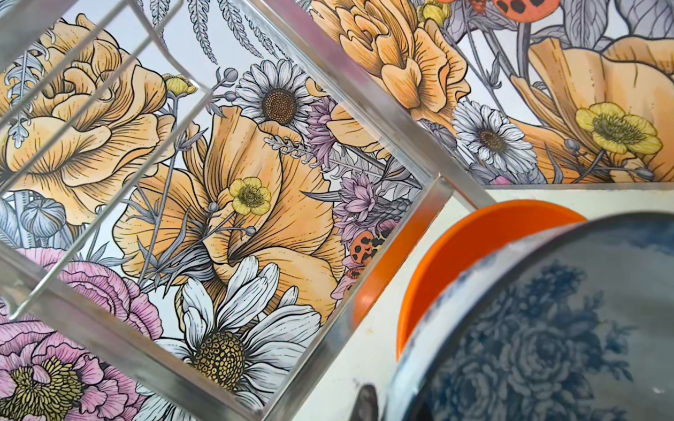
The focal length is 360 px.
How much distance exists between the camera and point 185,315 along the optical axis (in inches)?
23.54

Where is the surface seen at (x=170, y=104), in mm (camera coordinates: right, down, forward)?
(-242, -150, 578)

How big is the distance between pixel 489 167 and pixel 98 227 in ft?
1.866

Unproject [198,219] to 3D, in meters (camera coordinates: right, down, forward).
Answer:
(-0.206, 0.012, 0.592)

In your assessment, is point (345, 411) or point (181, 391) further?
point (345, 411)

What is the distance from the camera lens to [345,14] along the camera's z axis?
44.6cm

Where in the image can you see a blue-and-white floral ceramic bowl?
(609,359)

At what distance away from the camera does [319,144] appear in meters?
0.608

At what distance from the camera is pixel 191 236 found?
1.944ft

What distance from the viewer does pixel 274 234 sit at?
60.7cm

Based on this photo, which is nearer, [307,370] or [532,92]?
[307,370]

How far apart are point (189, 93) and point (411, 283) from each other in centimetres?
53.8

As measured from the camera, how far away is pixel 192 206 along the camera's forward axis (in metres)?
0.590

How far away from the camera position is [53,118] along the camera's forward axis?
0.562 metres

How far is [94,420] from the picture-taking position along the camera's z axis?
593 mm

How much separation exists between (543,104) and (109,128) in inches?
22.74

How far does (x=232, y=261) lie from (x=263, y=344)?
137mm

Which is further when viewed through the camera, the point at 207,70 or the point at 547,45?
the point at 207,70
